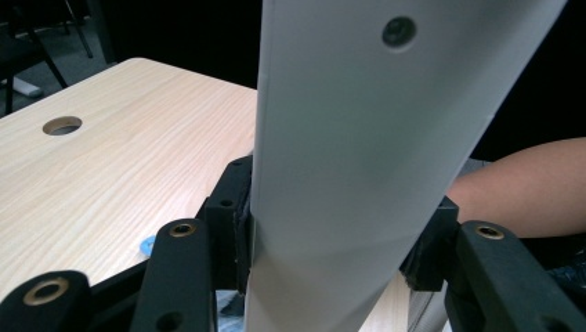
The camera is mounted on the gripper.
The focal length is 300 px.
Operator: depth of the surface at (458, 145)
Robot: I'd estimate 2.3 inches.
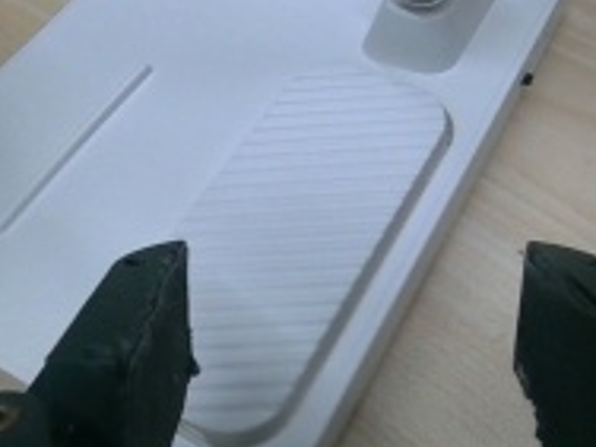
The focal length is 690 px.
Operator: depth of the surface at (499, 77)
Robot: I'd estimate 6.3 inches.
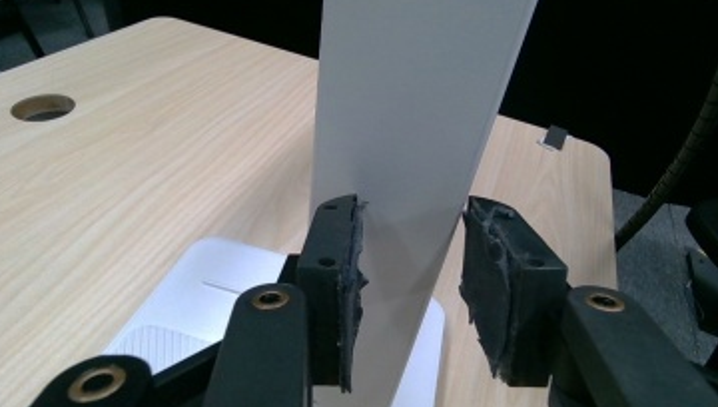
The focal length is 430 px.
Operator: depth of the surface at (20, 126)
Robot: I'd estimate 15.1 inches.
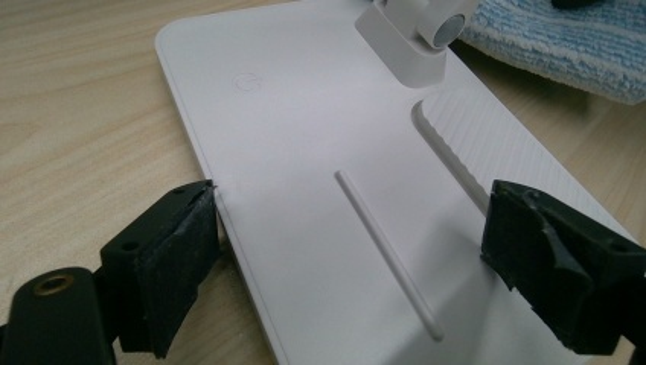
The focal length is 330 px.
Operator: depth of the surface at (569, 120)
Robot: I'd estimate 6.5 inches.
